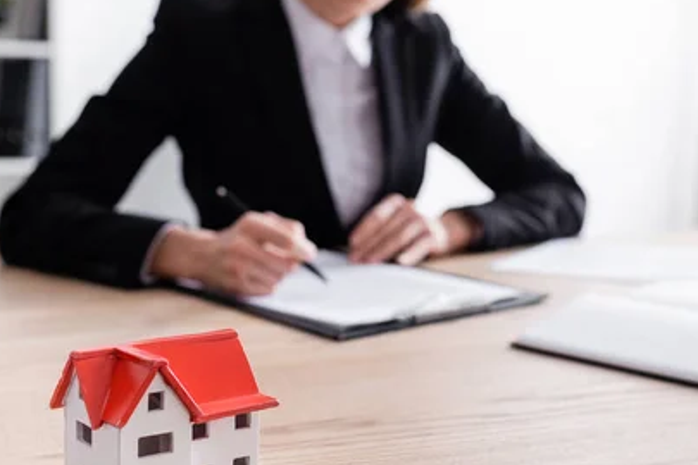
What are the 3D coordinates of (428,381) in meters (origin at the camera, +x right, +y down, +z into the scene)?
(0.06, 0.11, 0.81)

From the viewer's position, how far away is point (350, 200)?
67.9 inches

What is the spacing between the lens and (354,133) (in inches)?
68.9

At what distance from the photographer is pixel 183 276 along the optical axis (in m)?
1.17

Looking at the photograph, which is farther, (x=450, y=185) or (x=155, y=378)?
(x=450, y=185)

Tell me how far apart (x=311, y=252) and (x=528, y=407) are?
0.46m

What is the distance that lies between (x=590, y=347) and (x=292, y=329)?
10.7 inches

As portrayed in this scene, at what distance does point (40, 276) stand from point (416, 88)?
752 millimetres

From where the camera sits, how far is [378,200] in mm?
1742

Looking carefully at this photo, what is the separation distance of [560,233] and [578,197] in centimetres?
9

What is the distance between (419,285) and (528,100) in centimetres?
265

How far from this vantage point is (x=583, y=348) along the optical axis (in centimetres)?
89

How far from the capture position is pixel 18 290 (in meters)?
1.14

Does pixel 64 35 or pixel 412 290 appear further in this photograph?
pixel 64 35

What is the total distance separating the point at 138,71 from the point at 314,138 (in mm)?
278

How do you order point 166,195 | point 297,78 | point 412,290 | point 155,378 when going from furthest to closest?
point 166,195
point 297,78
point 412,290
point 155,378

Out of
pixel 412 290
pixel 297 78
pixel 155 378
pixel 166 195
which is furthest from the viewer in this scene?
pixel 166 195

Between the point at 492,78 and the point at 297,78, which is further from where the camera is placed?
the point at 492,78

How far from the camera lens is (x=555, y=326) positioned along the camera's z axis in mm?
948

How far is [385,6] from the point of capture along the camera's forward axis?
5.97 ft

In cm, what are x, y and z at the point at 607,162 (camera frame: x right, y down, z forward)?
(94, -25, 382)

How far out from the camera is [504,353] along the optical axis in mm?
904

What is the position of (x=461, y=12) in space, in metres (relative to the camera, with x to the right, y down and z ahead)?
(0.38, -0.75, 3.60)
